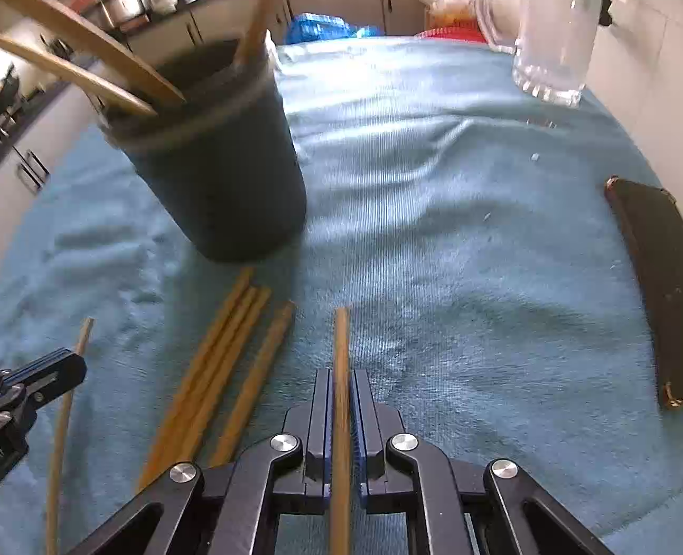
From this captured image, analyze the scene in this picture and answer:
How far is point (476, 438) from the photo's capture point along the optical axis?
0.372ft

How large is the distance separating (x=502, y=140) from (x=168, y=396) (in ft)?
0.873

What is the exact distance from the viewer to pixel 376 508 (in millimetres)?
64

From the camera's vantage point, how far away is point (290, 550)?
3.82 inches

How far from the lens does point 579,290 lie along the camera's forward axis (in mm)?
139

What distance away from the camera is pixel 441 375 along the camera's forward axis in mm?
130

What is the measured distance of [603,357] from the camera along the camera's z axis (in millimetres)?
119

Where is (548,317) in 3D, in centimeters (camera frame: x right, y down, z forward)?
(10.1, 1.8, 13.5)

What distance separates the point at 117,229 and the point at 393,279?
0.209m

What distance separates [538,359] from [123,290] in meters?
0.239

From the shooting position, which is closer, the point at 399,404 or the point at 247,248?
the point at 399,404

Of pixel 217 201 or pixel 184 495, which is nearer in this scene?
pixel 184 495

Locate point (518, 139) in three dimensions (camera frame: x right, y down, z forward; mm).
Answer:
(132, -104, 200)

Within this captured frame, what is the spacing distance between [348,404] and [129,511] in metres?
0.081

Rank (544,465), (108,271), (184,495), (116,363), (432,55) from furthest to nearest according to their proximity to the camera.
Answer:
1. (432,55)
2. (108,271)
3. (116,363)
4. (544,465)
5. (184,495)

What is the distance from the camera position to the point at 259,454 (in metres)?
0.070

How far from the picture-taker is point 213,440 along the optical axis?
12.5cm

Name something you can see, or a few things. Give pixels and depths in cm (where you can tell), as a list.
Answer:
- glass mug (555, 43)
- blue towel (447, 246): 16.1 cm
- dark utensil holder (225, 178): 12.3 cm
